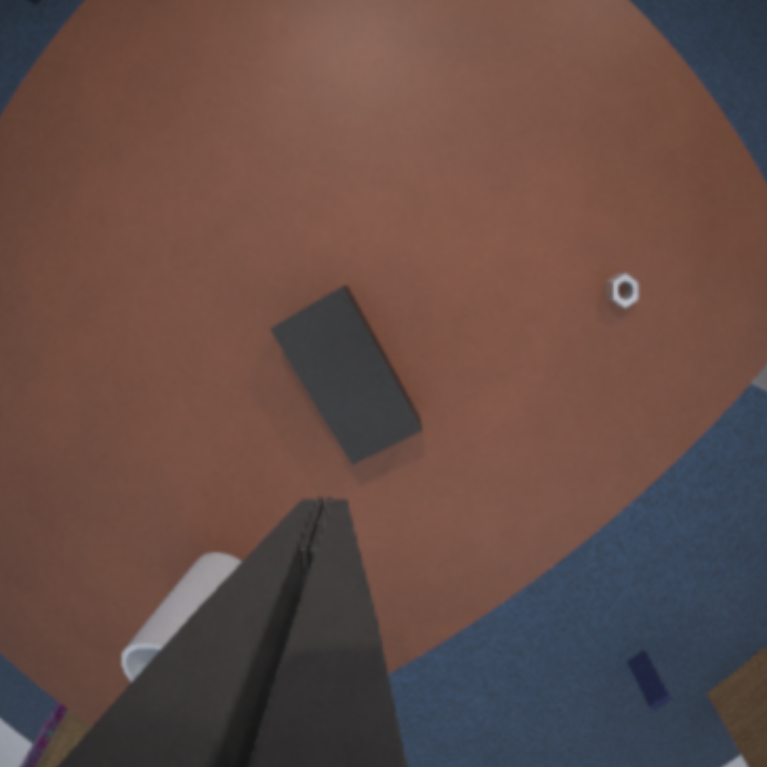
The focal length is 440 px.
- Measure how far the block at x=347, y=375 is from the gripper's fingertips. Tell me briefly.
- 11.3 cm, roughly.
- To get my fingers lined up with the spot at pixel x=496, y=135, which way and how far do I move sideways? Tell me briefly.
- Maybe 7.0 cm right.
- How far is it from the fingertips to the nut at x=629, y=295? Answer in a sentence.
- The fingertips are 20.2 cm from the nut at x=629, y=295.
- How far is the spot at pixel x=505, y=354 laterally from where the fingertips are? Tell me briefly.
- For the spot at pixel x=505, y=354: 7.7 cm right.
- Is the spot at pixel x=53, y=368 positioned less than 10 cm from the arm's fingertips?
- No
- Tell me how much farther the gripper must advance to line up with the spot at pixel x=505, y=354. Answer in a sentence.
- I'd say 13.2 cm.
